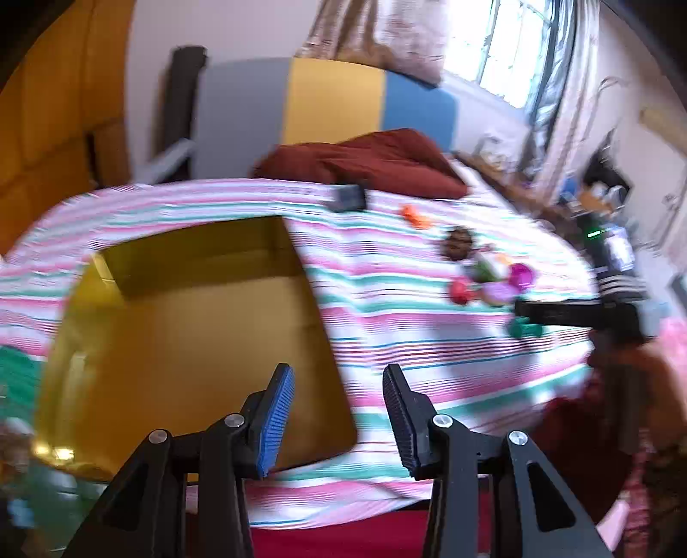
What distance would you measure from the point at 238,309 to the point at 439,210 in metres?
0.50

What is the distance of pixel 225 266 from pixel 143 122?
1.34 metres

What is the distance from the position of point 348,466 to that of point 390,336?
0.466 ft

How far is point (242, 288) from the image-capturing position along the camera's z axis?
0.934 ft

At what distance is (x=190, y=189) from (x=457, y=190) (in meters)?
0.61

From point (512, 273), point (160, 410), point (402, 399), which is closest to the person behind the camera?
point (402, 399)

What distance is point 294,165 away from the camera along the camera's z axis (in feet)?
1.68

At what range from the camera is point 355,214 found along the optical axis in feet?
1.48

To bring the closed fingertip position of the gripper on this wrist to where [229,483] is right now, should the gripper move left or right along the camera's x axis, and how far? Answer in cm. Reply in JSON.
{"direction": "left", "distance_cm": 2.6}

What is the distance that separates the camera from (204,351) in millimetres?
224

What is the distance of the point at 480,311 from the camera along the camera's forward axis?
329 mm

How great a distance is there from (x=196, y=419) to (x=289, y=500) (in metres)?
0.10

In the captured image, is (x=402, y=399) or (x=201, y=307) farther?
(x=201, y=307)

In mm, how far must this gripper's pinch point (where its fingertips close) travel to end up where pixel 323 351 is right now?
117

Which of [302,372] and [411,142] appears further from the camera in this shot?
[411,142]

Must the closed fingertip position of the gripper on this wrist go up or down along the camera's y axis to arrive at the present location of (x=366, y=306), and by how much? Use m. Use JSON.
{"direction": "up", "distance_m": 0.026}

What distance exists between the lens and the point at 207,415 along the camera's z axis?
18.4 cm

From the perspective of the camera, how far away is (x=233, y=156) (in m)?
0.88

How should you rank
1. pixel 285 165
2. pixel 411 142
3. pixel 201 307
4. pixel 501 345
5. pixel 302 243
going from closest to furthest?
pixel 201 307
pixel 501 345
pixel 302 243
pixel 285 165
pixel 411 142

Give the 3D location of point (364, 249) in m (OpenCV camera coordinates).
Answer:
(0.039, -0.073, 0.378)

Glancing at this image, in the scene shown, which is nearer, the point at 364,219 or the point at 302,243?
the point at 302,243

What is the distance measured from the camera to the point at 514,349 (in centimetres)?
28.7

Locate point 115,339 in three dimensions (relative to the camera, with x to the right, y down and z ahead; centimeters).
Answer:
(-24.0, 4.3, 20.8)

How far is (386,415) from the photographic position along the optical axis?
0.687ft

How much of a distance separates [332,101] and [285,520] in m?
1.15

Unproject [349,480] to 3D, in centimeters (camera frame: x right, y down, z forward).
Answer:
(0.9, 14.0, 16.9)

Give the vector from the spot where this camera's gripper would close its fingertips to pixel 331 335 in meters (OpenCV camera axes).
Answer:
(-0.006, 0.001, 0.128)
